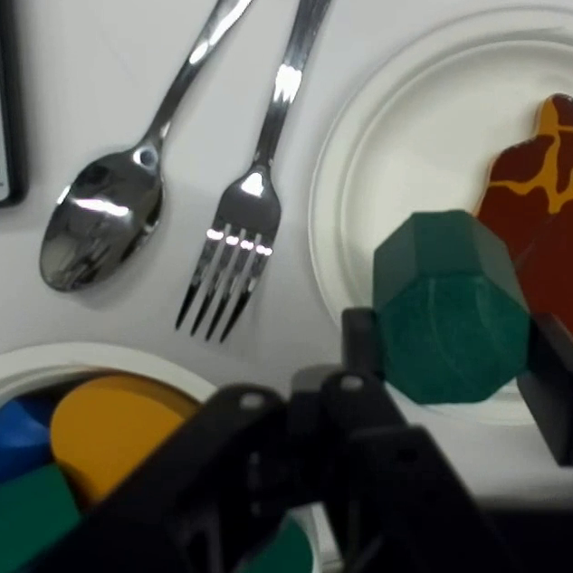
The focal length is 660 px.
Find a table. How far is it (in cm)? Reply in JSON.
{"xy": [90, 69], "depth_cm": 25.7}
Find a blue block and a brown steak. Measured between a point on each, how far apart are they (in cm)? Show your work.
Blue block: at (12, 440), depth ≈ 23.2 cm
Brown steak: at (556, 222), depth ≈ 23.9 cm
Offset in the image plane ≈ 20.7 cm
Depth offset = 23.9 − 23.2 = 0.7 cm
Total distance = √(offset in the image plane² + depth offset²) = √(20.7² + 0.7²) = 20.7 cm
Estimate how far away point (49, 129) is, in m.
0.26
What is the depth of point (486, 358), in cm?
15.8
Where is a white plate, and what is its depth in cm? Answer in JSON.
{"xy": [411, 133], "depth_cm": 24.8}
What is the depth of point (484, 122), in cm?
24.6
